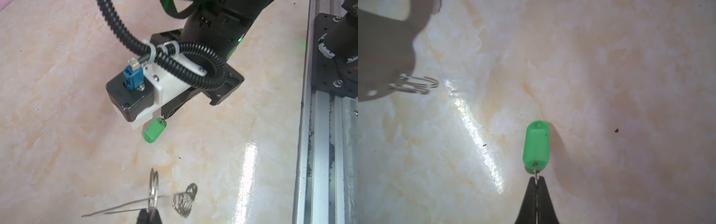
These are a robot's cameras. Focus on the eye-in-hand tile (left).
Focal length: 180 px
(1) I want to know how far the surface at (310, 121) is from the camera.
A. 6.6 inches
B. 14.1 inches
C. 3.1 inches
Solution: B
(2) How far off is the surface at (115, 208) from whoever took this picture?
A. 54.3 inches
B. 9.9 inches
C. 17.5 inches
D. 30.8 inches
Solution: B
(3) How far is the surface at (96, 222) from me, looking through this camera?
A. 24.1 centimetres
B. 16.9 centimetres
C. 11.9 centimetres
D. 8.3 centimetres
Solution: A
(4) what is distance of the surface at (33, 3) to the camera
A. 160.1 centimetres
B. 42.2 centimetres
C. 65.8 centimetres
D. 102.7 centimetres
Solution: B
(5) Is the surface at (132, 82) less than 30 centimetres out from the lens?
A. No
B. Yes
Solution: B
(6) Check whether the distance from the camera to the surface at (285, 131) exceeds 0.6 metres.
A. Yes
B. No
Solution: B
